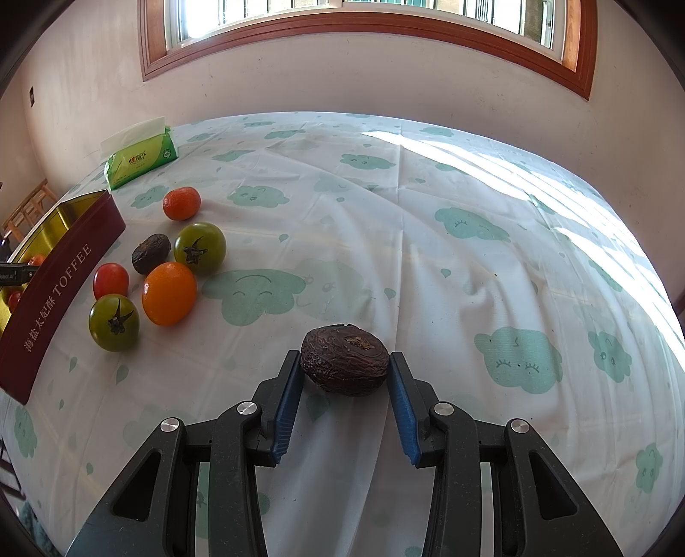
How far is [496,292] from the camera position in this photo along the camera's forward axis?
0.520 feet

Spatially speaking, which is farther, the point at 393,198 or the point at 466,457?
the point at 393,198

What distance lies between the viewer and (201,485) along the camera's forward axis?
8.4 cm

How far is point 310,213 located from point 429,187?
0.129 metres

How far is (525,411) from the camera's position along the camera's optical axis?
10.6cm

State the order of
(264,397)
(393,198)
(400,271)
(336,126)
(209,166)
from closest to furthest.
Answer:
(264,397) → (400,271) → (393,198) → (209,166) → (336,126)

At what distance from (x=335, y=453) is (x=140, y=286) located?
180mm

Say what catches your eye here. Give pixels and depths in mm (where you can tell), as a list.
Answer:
- red tomato [110, 279]
- orange tomato [169, 292]: 125 mm
- wrinkled brown passion fruit [344, 364]: 103 mm
- small mandarin [182, 202]: 194 mm

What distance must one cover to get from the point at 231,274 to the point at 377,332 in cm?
10.4

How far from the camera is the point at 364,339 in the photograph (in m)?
0.113

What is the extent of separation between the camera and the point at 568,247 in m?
0.200

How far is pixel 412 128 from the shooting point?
404 mm

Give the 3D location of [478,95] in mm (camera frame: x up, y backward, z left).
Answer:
(528, -499, -364)

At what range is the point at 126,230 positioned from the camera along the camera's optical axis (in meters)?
0.210

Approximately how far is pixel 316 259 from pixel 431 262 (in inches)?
3.12

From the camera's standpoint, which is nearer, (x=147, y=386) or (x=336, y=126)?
(x=147, y=386)

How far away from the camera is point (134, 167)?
0.953 ft

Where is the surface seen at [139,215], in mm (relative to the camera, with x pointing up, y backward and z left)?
(85, -226, 233)
